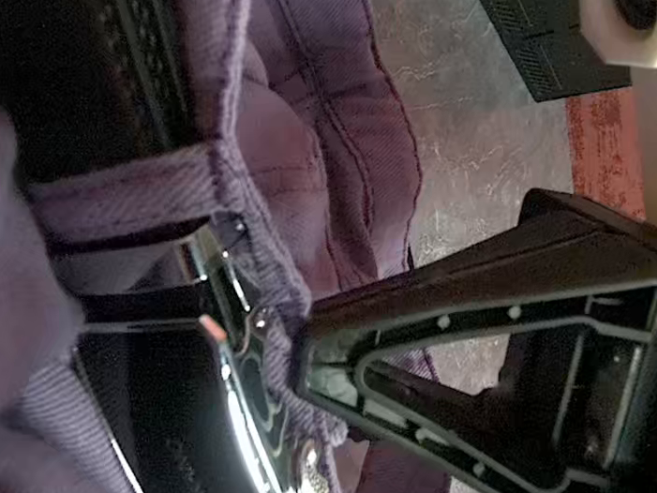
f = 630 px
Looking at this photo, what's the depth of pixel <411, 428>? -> 15.0 centimetres
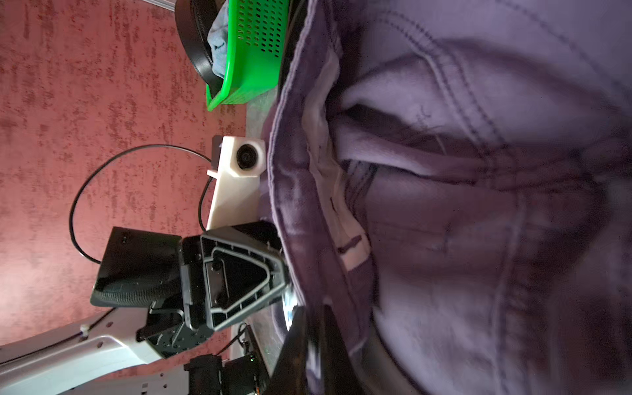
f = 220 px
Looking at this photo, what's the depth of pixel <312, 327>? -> 8.6 centimetres
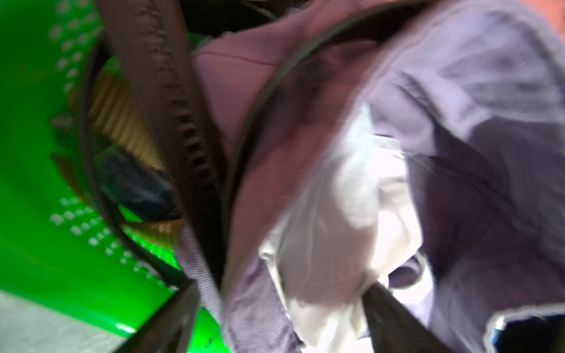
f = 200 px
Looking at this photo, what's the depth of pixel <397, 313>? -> 6.9 centimetres
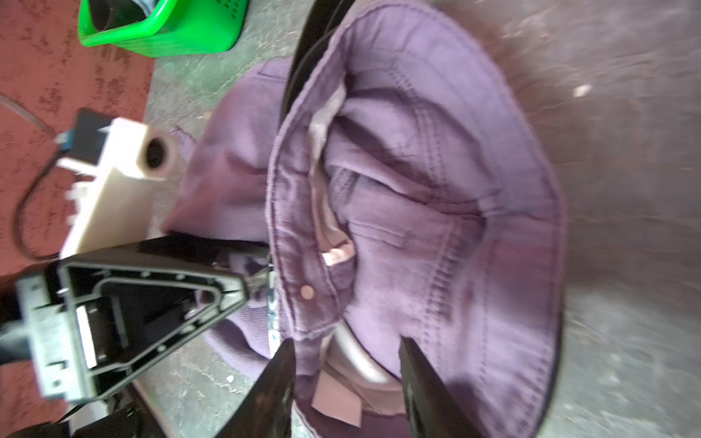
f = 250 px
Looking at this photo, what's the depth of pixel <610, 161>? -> 14.2 centimetres
